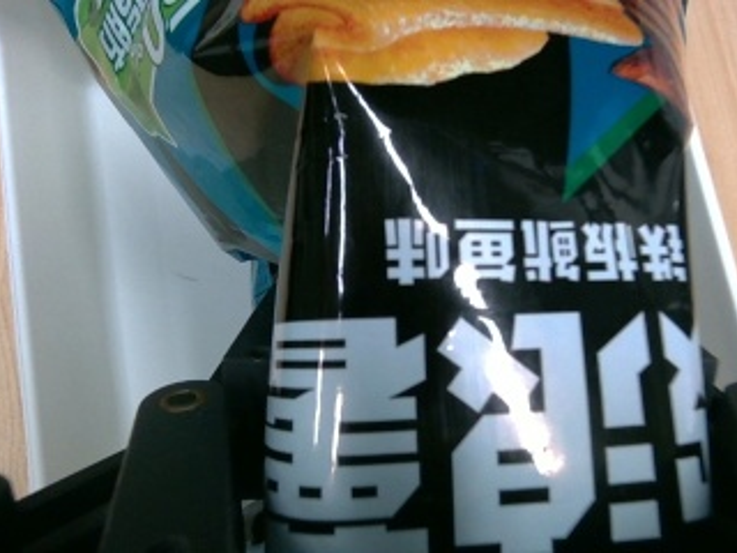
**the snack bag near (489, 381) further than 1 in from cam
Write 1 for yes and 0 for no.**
1

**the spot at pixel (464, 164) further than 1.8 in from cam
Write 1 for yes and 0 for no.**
1

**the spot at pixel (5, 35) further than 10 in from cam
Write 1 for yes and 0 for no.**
0

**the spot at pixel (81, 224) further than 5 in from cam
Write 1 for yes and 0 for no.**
1

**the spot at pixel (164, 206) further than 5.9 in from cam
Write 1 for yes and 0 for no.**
1

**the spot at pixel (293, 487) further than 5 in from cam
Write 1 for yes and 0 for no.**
0

